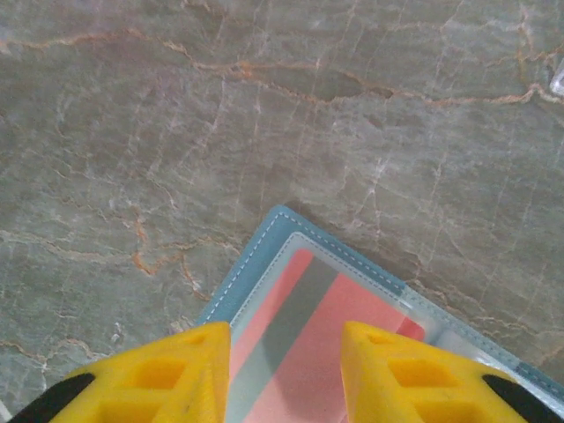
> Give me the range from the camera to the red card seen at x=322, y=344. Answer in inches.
5 inches.
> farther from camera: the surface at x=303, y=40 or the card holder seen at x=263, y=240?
The surface at x=303, y=40.
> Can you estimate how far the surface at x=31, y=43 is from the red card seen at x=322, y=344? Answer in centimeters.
23 centimeters.
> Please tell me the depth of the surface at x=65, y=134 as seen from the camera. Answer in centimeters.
18 centimeters.
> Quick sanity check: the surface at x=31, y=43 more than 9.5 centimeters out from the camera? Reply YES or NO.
YES.
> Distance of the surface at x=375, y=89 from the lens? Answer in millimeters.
150 millimeters.
